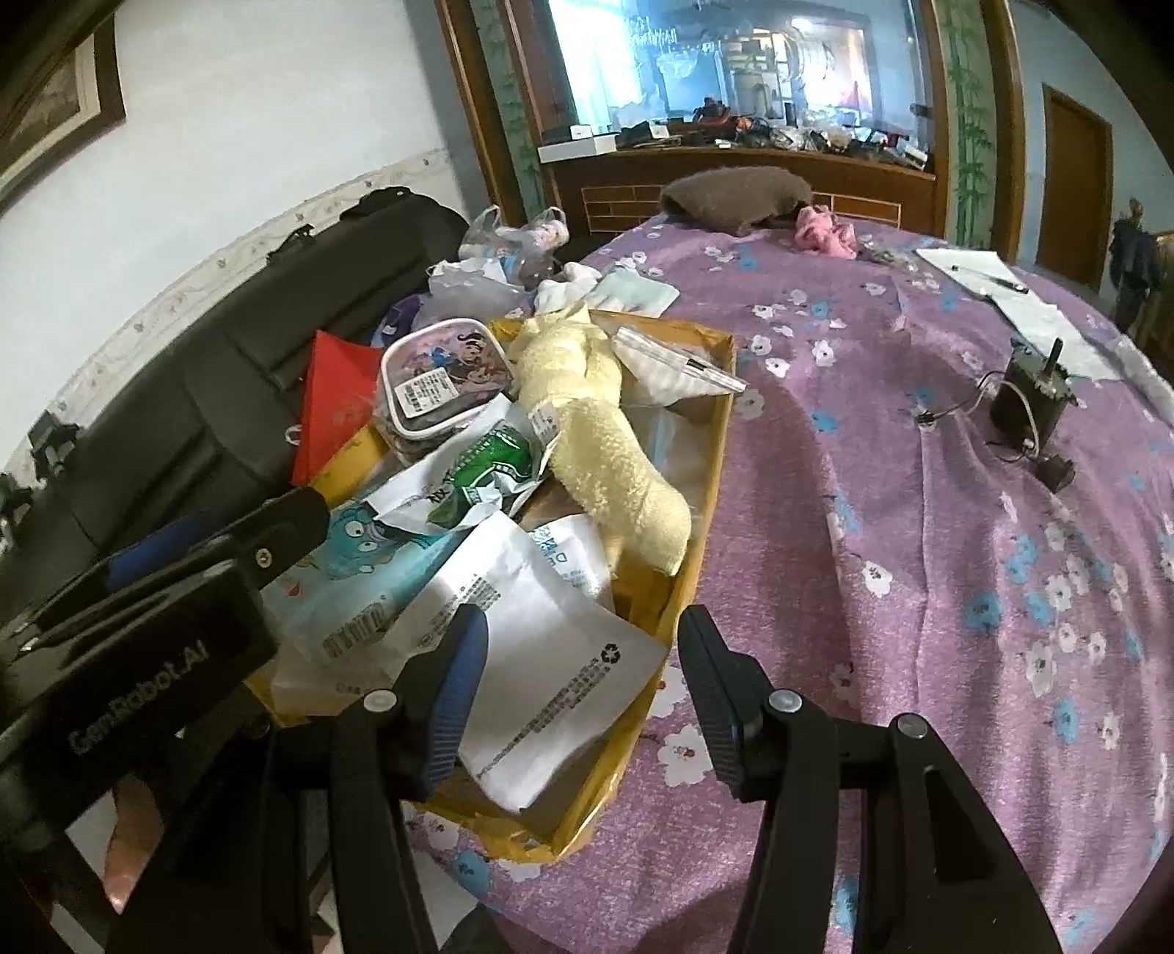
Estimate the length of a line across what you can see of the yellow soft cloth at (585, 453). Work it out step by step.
Real size: about 3.3 cm
Edge pixels: (552, 469), (632, 431)
Size in the image = sqrt((632 - 552)^2 + (469 - 431)^2) = 89 px
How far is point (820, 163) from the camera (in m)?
0.800
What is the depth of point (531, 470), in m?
0.179
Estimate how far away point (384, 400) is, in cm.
21.9
